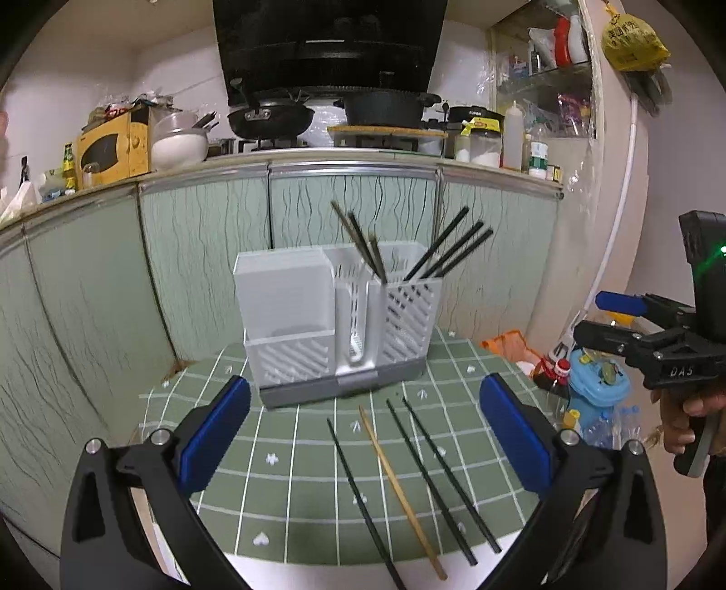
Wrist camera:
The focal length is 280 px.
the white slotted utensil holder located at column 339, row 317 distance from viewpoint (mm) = 313
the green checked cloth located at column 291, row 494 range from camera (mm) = 232
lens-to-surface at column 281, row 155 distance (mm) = 631
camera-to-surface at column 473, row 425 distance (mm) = 320
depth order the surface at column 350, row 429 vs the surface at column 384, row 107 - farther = surface at column 384, row 107
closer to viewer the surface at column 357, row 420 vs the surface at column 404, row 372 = surface at column 357, row 420
